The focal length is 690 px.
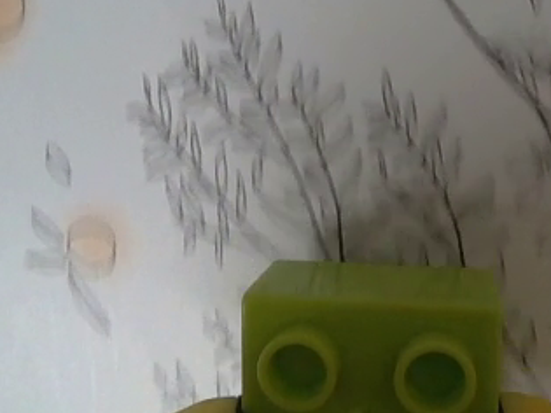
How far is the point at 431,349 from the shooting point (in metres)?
0.079

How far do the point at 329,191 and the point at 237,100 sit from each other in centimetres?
2.0

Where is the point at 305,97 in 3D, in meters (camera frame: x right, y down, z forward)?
(0.005, -0.017, 0.105)

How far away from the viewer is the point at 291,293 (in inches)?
3.34

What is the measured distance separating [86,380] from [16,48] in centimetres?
5.7

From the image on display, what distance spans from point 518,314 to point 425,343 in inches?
1.22

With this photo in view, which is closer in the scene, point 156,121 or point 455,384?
point 455,384

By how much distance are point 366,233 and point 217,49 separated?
37 mm

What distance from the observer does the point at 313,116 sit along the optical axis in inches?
4.12

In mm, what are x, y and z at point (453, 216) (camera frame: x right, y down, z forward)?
(27, 1, 102)

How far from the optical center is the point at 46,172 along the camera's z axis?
117 mm

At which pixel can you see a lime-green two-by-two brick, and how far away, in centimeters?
(371, 385), 8.2 centimeters

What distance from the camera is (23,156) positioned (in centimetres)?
11.7

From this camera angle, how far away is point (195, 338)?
0.381ft

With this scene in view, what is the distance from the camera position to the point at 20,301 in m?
0.122

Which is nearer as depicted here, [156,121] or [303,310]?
[303,310]

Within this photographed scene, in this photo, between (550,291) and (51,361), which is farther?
(51,361)

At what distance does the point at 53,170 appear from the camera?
0.382 feet
